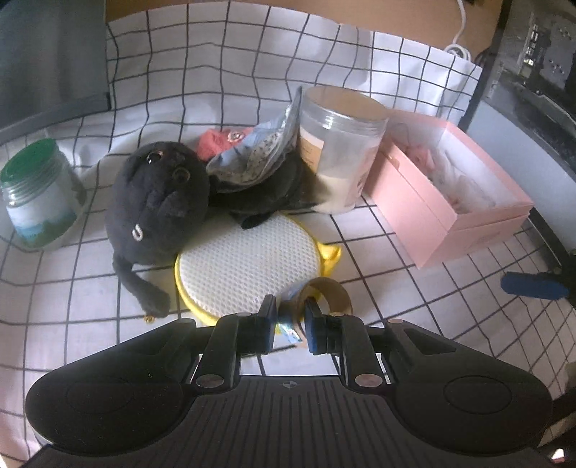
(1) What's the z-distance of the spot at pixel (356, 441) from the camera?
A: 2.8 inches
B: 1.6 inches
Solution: B
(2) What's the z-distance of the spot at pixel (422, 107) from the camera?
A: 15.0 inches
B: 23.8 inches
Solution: A
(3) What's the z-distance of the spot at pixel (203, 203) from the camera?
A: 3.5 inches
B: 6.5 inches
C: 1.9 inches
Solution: B
